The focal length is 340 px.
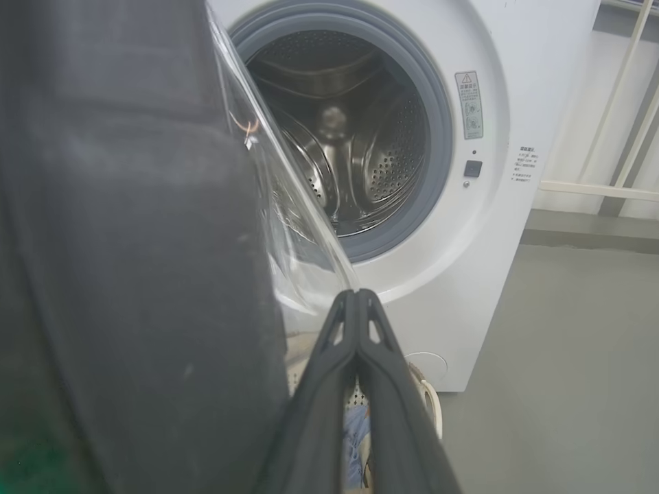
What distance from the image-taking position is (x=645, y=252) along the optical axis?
1.21m

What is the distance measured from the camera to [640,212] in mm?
1290

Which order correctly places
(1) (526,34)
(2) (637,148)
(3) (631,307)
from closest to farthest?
(1) (526,34) → (3) (631,307) → (2) (637,148)

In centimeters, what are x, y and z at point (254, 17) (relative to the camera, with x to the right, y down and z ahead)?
(-7.7, -23.7, 35.0)

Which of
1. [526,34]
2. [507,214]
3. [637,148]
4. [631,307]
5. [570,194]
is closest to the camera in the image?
[526,34]

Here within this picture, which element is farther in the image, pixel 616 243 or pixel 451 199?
pixel 616 243

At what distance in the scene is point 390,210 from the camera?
0.50 meters

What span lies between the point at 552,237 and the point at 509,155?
3.413ft

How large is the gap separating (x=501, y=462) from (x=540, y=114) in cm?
53.7

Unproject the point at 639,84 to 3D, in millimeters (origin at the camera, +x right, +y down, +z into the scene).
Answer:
(1084, -574, 1042)

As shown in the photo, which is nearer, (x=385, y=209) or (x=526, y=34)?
(x=526, y=34)

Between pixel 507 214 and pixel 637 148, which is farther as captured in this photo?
pixel 637 148

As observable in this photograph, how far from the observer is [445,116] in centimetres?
40.5

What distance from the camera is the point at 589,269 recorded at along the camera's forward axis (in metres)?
1.09

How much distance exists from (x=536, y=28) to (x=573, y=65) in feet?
0.20

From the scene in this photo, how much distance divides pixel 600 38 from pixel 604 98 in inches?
7.97

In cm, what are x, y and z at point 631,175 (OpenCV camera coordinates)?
(119.4, -28.4, 120.4)

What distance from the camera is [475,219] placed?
1.525 feet

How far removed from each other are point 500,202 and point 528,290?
669 mm

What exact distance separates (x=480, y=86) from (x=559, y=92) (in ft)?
0.31

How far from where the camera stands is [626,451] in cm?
53.5

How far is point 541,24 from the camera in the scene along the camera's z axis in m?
0.34

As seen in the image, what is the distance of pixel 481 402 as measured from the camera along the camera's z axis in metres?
0.63
